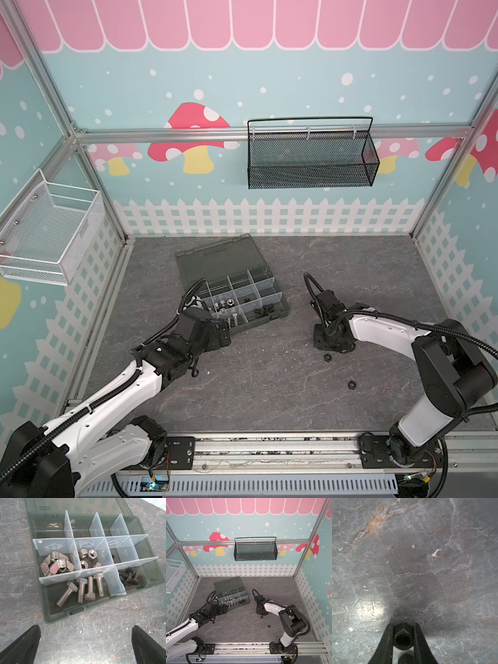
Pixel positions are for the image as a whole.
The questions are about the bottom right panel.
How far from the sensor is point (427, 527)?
76 mm

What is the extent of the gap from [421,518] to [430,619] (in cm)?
8.7

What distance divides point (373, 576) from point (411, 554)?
0.040 meters

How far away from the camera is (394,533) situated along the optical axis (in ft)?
0.246

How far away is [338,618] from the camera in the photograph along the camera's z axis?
3.56 inches

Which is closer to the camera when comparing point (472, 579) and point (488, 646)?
point (472, 579)

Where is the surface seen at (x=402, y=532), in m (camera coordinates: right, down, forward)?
(-0.011, -0.037, 0.075)

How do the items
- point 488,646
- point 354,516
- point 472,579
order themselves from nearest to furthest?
point 354,516 < point 472,579 < point 488,646

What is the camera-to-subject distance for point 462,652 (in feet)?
0.366

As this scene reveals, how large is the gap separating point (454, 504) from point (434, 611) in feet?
0.286

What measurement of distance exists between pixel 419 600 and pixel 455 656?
76 mm

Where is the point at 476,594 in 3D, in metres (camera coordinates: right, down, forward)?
(0.056, 0.011, 0.095)

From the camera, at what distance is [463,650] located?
111mm

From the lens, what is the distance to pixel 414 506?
0.071 meters

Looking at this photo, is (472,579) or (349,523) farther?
(472,579)

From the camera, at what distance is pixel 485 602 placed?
98mm

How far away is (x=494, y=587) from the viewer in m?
0.094
